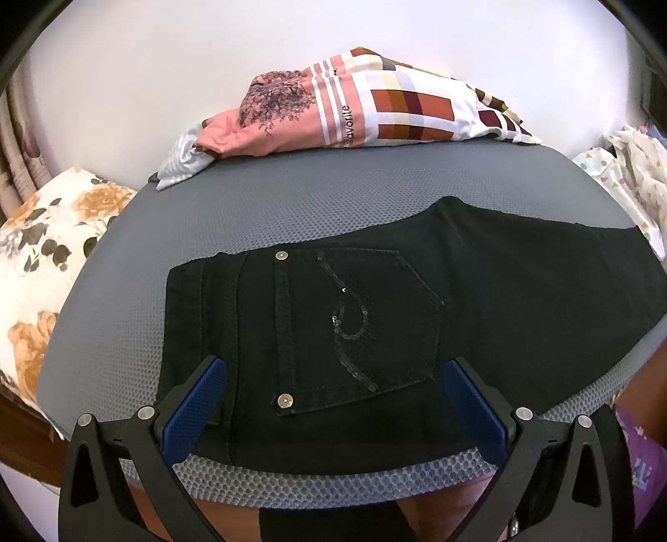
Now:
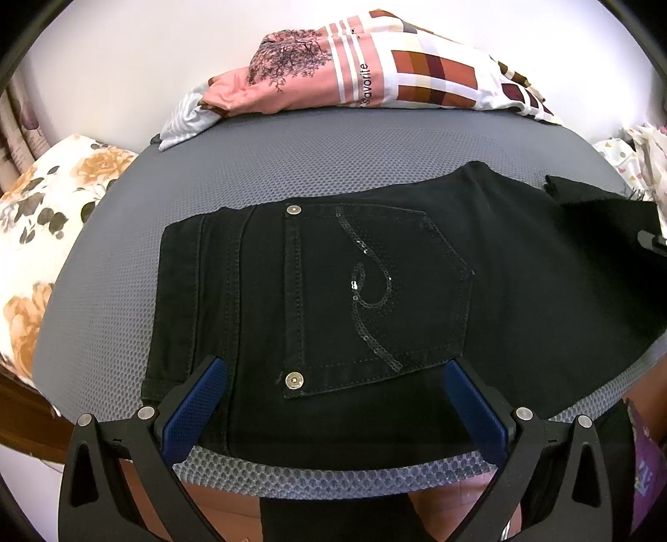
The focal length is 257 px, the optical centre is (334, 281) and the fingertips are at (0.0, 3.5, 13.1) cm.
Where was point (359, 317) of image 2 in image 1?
[341, 347]
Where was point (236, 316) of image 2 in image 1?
[236, 348]
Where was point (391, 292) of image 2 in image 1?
[367, 325]
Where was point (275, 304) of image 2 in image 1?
[269, 338]
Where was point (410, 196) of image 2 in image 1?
[386, 237]
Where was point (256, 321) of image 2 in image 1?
[253, 352]
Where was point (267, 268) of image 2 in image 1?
[261, 307]
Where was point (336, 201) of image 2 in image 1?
[319, 246]
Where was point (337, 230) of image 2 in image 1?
[320, 272]
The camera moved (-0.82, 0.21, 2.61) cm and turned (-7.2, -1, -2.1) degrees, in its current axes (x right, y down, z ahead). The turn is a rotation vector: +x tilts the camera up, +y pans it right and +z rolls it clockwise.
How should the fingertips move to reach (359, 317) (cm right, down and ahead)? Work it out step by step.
Match in image 1: (341, 347)
Lens distortion: small
Corrected for the turn = (341, 347) rotated by (7.2, 1, 2.1) degrees = (343, 314)
Shift in x = 343 - 359 = -16 px
Pixels from centre = 343 - 334 = 9 px
Depth = (focal length * move right - pixels from centre * move ahead) / shift = (257 * (-0.82) - 9 * 2.61) / (-16) = (-210.74 - 23.49) / (-16) = -234.23 / (-16) = 14.6 cm
Right of the camera = (x - centre x) * depth / focal length = (359 - 334) * 14.6 / 257 = 1.4 cm
Down from the camera = (y - centre y) * depth / focal length = (317 - 281) * 14.6 / 257 = 2.0 cm
Offset = (right, down, depth) - fingertips = (1.4, 2.0, 14.6) - (0.0, 3.5, 13.1) = (1.4, -1.5, 1.5) cm
Between the fingers? no
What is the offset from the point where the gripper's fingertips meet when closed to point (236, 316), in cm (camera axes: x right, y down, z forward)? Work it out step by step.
Match in image 1: (236, 348)
Lens distortion: small
Corrected for the turn = (236, 348) rotated by (7.2, 1, 2.1) degrees = (242, 311)
Shift in x = 242 - 236 = 6 px, too small to triangulate
Depth by eye: about 13.9 cm
Right of the camera: about -5.6 cm
Down from the camera: about 2.0 cm
Offset = (right, down, depth) - fingertips = (-5.6, 2.0, 13.9) - (0.0, 3.5, 13.1) = (-5.6, -1.5, 0.8) cm
Between the fingers? no
